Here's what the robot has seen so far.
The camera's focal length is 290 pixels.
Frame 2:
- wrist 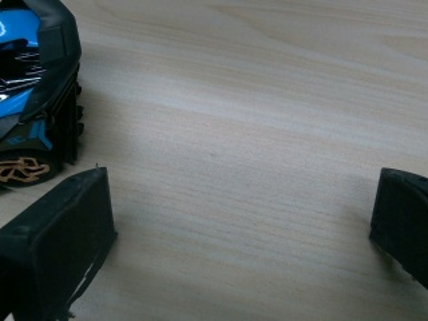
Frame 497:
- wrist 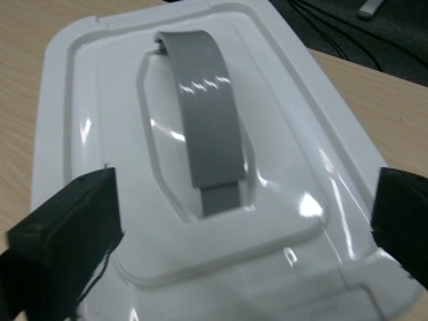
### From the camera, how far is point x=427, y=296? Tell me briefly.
The estimated depth of point x=427, y=296 from the camera is 22.1 cm.

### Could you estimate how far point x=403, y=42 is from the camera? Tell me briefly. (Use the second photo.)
The distance from the camera to point x=403, y=42 is 127.3 cm.

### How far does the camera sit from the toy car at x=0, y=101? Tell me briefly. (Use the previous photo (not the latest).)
Measured from the camera, the toy car at x=0, y=101 is 9.0 cm away.

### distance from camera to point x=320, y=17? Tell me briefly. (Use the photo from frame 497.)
The range from the camera to point x=320, y=17 is 140.9 cm.

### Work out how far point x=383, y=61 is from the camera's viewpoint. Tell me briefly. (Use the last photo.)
Measured from the camera, point x=383, y=61 is 122.2 cm away.

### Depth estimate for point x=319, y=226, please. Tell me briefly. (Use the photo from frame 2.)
In camera coordinates, point x=319, y=226 has a depth of 10.0 cm.

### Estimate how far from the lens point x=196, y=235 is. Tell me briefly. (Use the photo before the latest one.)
The camera is separated from point x=196, y=235 by 9.9 cm.

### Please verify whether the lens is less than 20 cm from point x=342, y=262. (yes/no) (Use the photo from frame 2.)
yes

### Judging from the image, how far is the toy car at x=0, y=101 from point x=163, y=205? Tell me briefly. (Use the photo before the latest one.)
A straight line from the toy car at x=0, y=101 to point x=163, y=205 would be 6.1 cm long.

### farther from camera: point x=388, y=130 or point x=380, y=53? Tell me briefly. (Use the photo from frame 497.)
Seen from the camera, of point x=388, y=130 and point x=380, y=53 the further one is point x=380, y=53.

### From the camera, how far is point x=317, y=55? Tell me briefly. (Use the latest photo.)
The depth of point x=317, y=55 is 37.6 cm.

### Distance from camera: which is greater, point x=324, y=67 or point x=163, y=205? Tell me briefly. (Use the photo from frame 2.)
For point x=324, y=67 versus point x=163, y=205, the deeper object is point x=324, y=67.

